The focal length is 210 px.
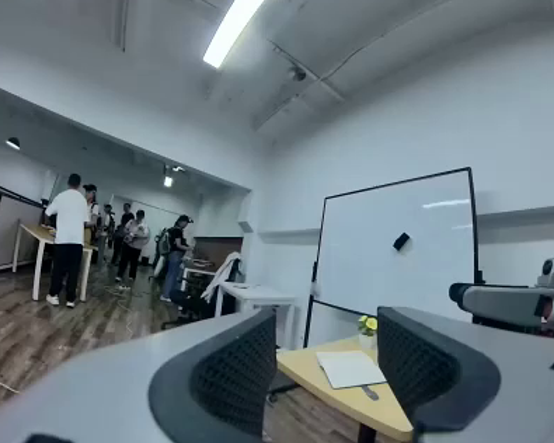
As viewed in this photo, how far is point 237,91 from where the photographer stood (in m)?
2.994

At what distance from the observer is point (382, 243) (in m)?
1.262

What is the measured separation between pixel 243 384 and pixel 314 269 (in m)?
1.746

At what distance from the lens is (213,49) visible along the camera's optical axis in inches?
69.77

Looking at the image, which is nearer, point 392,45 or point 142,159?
point 392,45

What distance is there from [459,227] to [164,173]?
6671 millimetres

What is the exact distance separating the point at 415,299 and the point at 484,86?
162.0 centimetres

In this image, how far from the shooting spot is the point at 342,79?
6.771 feet

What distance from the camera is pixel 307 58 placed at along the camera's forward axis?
6.887 feet

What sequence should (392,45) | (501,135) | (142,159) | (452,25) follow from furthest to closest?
(142,159), (392,45), (452,25), (501,135)

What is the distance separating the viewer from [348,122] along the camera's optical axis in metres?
2.137

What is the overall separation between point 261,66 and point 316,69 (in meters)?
0.742

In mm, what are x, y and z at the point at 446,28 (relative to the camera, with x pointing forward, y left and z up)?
(1031, -1379, 1745)

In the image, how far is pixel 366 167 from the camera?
1.742 metres

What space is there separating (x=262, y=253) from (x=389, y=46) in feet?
10.355

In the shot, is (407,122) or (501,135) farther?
(407,122)

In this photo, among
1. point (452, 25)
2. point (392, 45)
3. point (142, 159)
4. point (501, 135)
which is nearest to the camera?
point (501, 135)

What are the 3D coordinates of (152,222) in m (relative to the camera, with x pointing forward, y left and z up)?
(6.155, 3.676, -0.056)

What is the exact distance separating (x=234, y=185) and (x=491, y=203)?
332.9 centimetres

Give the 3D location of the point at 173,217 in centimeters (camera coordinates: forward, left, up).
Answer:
(646.6, 315.3, 7.8)

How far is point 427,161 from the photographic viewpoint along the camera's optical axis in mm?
1232

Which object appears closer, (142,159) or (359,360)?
(359,360)

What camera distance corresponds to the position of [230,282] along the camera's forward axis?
9.024 ft
